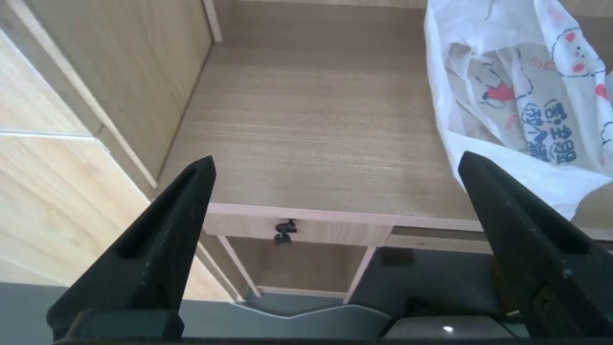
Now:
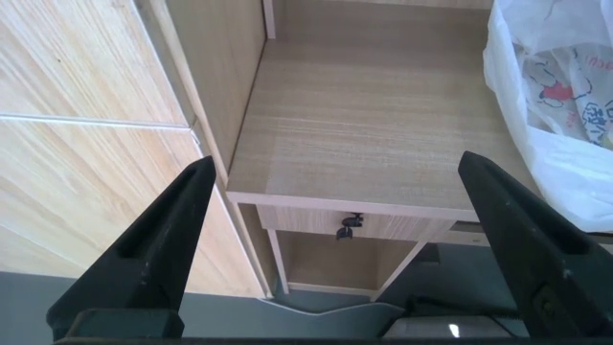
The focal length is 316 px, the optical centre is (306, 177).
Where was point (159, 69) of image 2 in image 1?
[39, 79]
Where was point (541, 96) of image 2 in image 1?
[484, 97]
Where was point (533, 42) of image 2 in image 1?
[478, 42]
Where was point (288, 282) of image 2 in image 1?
[257, 286]
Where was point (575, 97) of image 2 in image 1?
[516, 97]
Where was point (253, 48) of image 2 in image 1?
[192, 52]
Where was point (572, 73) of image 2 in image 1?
[514, 73]
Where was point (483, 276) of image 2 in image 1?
[456, 276]
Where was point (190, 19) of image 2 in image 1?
[78, 27]
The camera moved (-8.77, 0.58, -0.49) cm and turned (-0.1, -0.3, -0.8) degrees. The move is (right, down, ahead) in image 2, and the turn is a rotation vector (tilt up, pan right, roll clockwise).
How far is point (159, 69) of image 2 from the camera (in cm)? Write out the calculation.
Match in image 1: (39, 79)
Lens distortion: small
With the camera's turn undone = (39, 79) rotated by (0.1, 0.3, 0.8) degrees = (43, 75)
Shift in x = 43 - 159 = -116 px
Pixels from centre = 43 - 306 = -263 px
Depth = (focal length * move right - pixels from centre * move ahead) / shift = (316 * (-8.77) - (-263) * (-0.49)) / (-116) = (-2771.32 - 128.87) / (-116) = -2900.19 / (-116) = 25.0 cm
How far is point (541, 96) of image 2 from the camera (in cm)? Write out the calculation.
Match in image 1: (484, 97)
Lens distortion: small
With the camera's turn undone = (484, 97) rotated by (0.1, 0.3, 0.8) degrees = (487, 99)
Shift in x = 487 - 541 = -54 px
Pixels from centre = 487 - 306 = 181 px
Depth = (focal length * move right - pixels from centre * move ahead) / shift = (316 * (-8.77) - 181 * (-0.49)) / (-54) = (-2771.32 - (-88.69)) / (-54) = -2682.63 / (-54) = 49.7 cm
